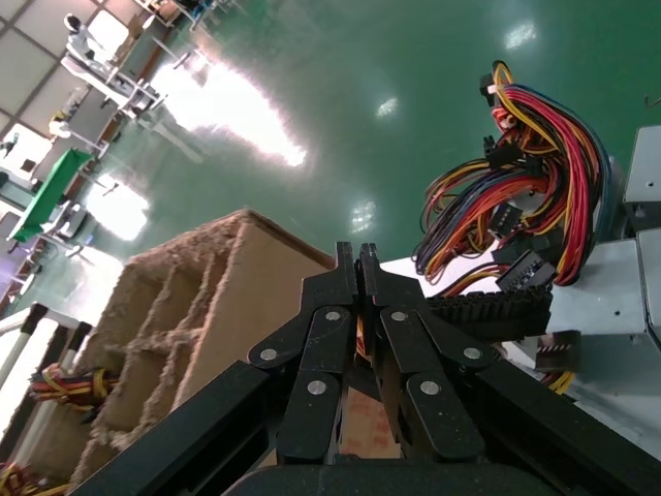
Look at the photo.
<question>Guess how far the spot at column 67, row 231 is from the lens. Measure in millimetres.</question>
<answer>roughly 6610 mm</answer>
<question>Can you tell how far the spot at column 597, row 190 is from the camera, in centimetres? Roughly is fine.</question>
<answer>roughly 31 cm</answer>
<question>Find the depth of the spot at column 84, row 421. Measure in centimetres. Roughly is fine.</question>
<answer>roughly 47 cm</answer>
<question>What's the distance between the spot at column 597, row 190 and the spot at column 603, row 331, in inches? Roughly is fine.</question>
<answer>roughly 4 in</answer>
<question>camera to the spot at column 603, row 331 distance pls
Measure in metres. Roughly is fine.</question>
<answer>roughly 0.30 m</answer>
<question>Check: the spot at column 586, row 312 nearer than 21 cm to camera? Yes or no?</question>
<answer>no</answer>
